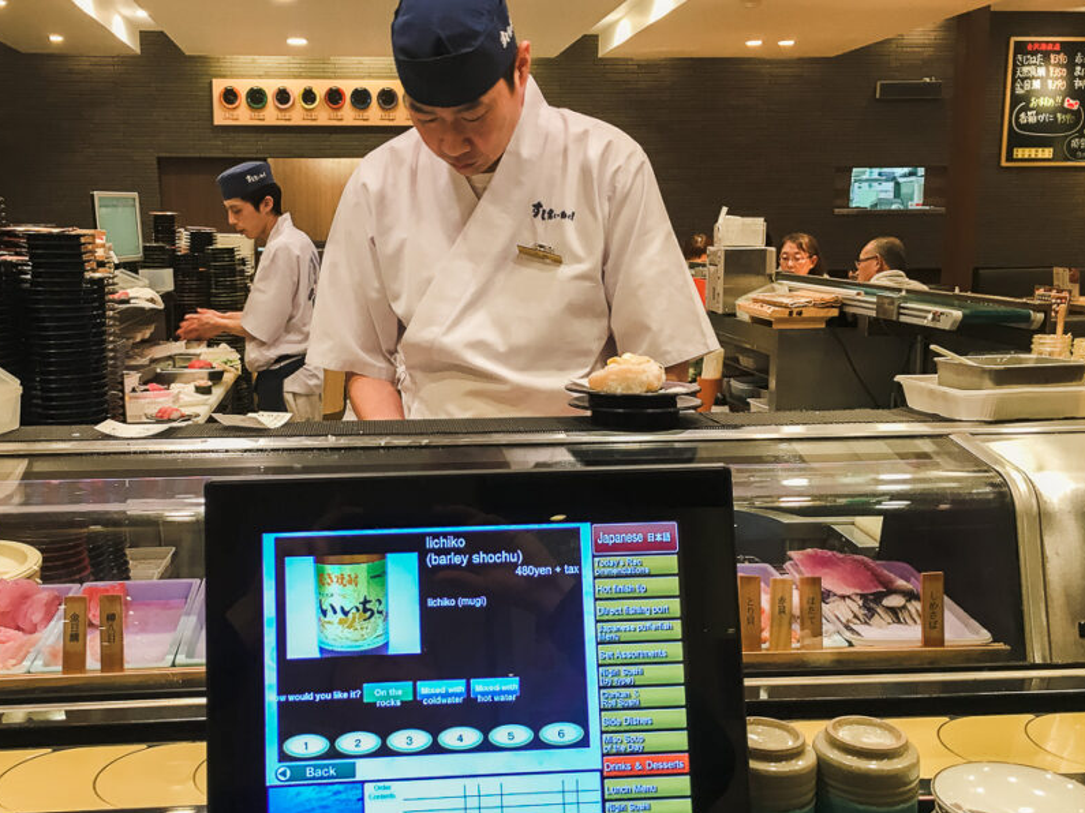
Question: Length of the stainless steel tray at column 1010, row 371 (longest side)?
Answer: 0.17 meters

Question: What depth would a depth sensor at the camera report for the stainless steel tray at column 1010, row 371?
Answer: 1.79 meters

